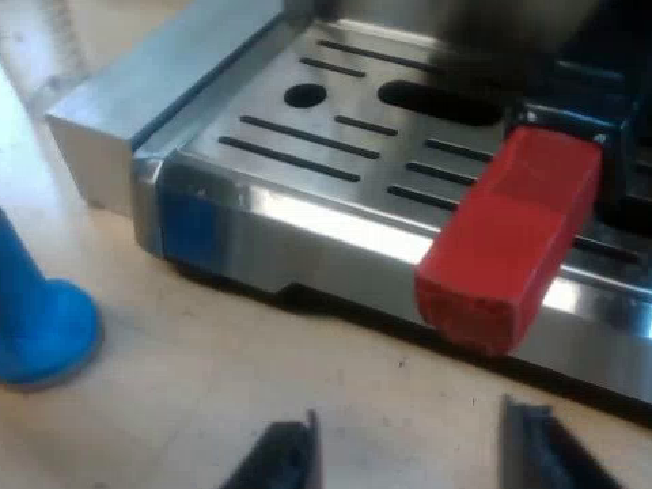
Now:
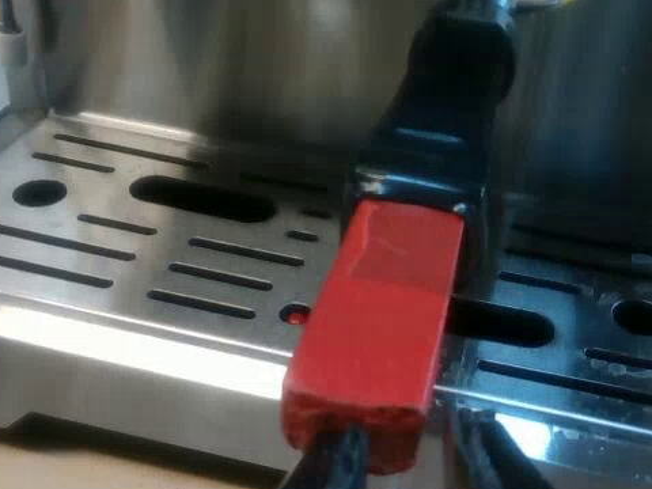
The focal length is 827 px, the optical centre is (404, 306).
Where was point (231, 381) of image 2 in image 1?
hidden
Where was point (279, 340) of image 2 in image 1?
hidden
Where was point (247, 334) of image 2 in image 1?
hidden
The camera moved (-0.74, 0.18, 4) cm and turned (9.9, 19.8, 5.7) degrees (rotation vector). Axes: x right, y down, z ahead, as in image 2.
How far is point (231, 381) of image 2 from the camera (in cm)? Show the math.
Match in image 1: hidden, so can't triangulate
Depth by eye ~ 25.0 cm
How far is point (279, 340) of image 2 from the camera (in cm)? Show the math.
Match in image 1: hidden, so can't triangulate
Depth by eye ~ 26.1 cm
